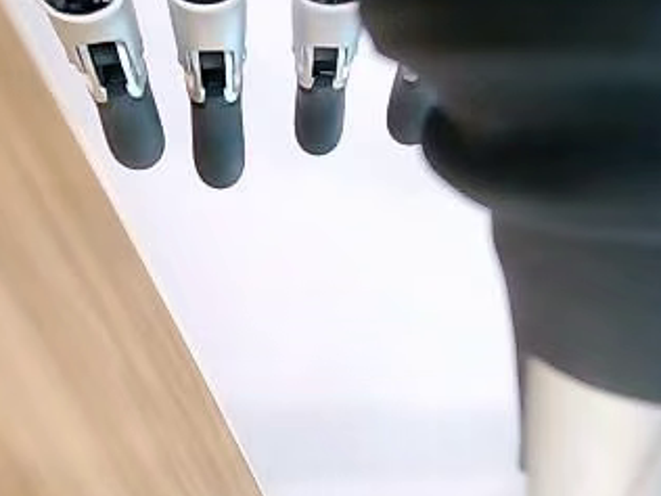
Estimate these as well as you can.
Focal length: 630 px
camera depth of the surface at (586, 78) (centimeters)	5.1
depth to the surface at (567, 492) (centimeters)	7.4
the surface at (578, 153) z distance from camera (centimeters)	5.6
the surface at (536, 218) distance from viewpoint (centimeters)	6.0
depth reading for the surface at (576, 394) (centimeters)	6.7
